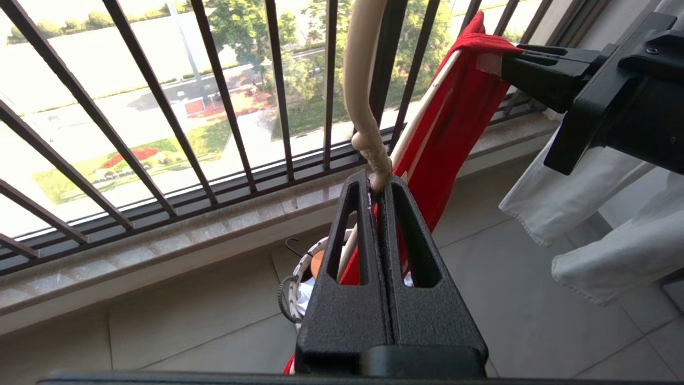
1. At what distance from the camera does the spot at [585, 103] appear in inches?
6.8 inches.
2. At what distance from the camera does the spot at [643, 69] appear in inches?
6.7 inches.
3. At what distance from the camera does the spot at [637, 73] appear in inches?
6.9 inches.
